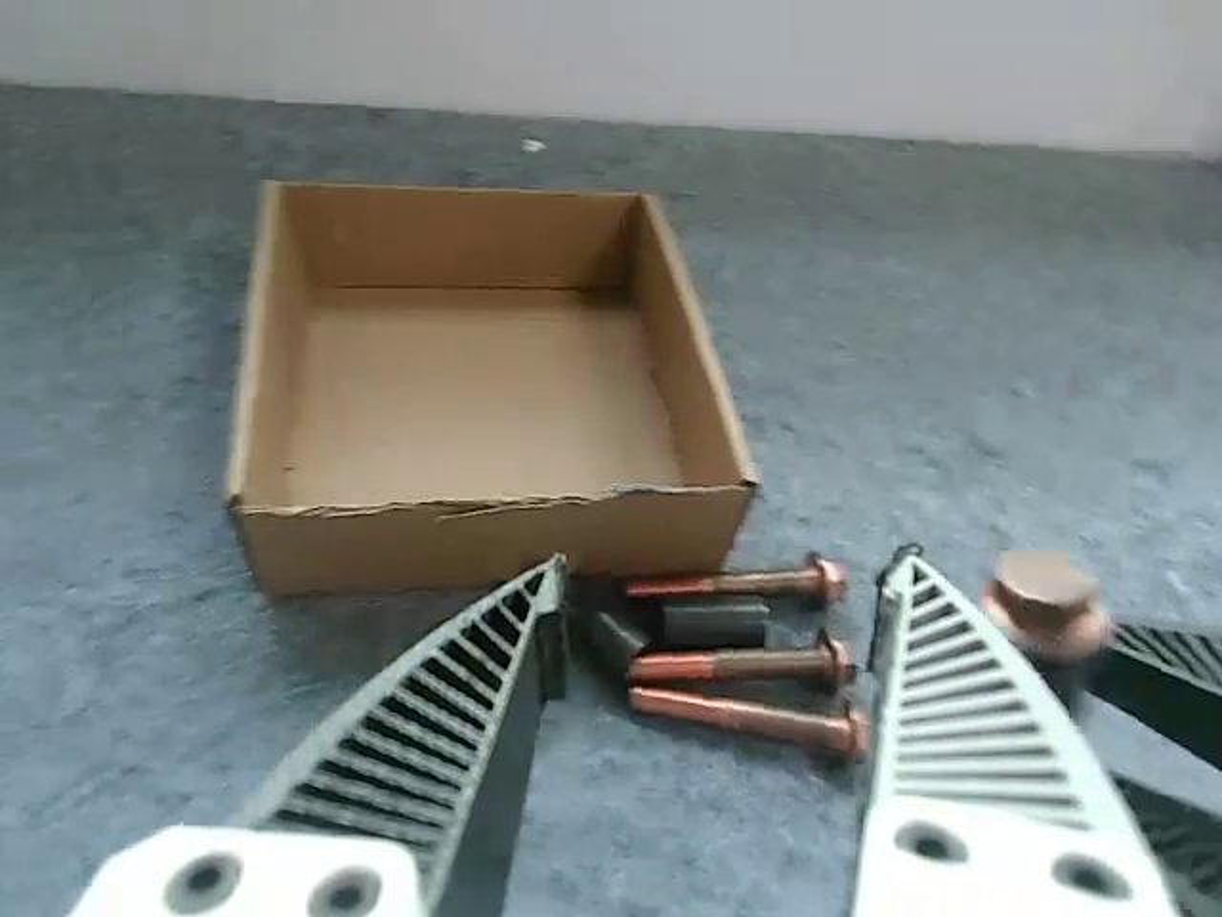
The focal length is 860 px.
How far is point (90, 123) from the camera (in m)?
0.420
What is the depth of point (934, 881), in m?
0.072
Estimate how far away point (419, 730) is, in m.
0.094
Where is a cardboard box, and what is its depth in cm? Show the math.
Location: (480, 537)
Edges: (237, 388), (728, 388)
Apparent span = 728 - 237 = 491 px
Actual span ≈ 15.3 cm
Distance from the camera = focal length · actual span / apparent span = 860 · 15.3 / 491 = 26.8 cm
